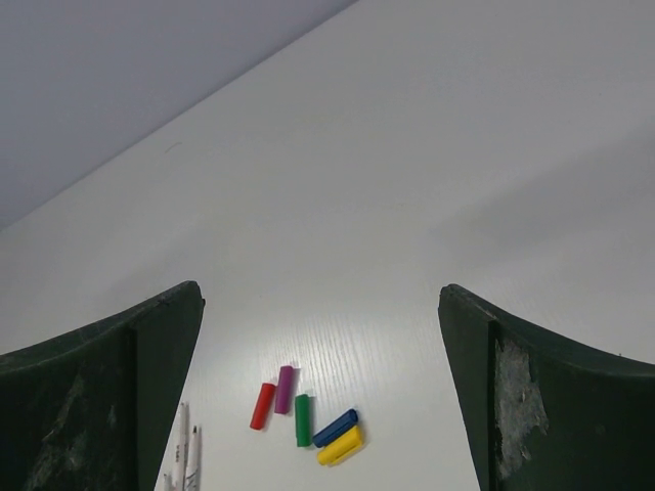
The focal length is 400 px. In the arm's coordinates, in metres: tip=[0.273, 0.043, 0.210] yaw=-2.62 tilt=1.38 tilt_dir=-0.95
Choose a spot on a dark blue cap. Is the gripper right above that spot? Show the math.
Dark blue cap: pixel (349, 418)
Where the gripper would land: (457, 370)
Gap right in the picture ≈ -0.089 m
Gap up in the picture ≈ -0.033 m
Picture right, in the arm's axes = (cos(yaw), sin(yaw)) = (cos(-2.62), sin(-2.62)) = (-0.867, -0.498)
Picture up, in the arm's axes = (-sin(yaw), cos(yaw)) = (0.498, -0.867)
Move = gap right · picture right + gap up · picture up = -0.089 · (-0.867, -0.498) + (-0.033) · (0.498, -0.867) = (0.061, 0.073) m
Target = tip + move = (0.273, 0.043) + (0.061, 0.073) = (0.334, 0.116) m
Length of the move = √(0.061² + 0.073²) = 0.095 m
Lined up (within 0.02 m)? 0.095 ≥ 0.02, so no
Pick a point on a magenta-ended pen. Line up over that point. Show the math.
Magenta-ended pen: pixel (285, 384)
Where the gripper would land: (457, 370)
Gap right in the picture ≈ -0.154 m
Gap up in the picture ≈ -0.001 m
Picture right, in the arm's axes = (cos(yaw), sin(yaw)) = (cos(-2.62), sin(-2.62)) = (-0.867, -0.498)
Picture up, in the arm's axes = (-sin(yaw), cos(yaw)) = (0.498, -0.867)
Move = gap right · picture right + gap up · picture up = -0.154 · (-0.867, -0.498) + (-0.001) · (0.498, -0.867) = (0.133, 0.078) m
Target = tip + move = (0.273, 0.043) + (0.133, 0.078) = (0.406, 0.121) m
Length of the move = √(0.133² + 0.078²) = 0.154 m
Already lined up (within 0.02 m)? 0.154 ≥ 0.02, so no
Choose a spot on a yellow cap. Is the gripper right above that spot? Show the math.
Yellow cap: pixel (351, 440)
Where the gripper would land: (457, 370)
Gap right in the picture ≈ -0.087 m
Gap up in the picture ≈ -0.048 m
Picture right, in the arm's axes = (cos(yaw), sin(yaw)) = (cos(-2.62), sin(-2.62)) = (-0.867, -0.498)
Picture up, in the arm's axes = (-sin(yaw), cos(yaw)) = (0.498, -0.867)
Move = gap right · picture right + gap up · picture up = -0.087 · (-0.867, -0.498) + (-0.048) · (0.498, -0.867) = (0.052, 0.085) m
Target = tip + move = (0.273, 0.043) + (0.052, 0.085) = (0.325, 0.128) m
Length of the move = √(0.052² + 0.085²) = 0.100 m
Lined up (within 0.02 m)? 0.100 ≥ 0.02, so no
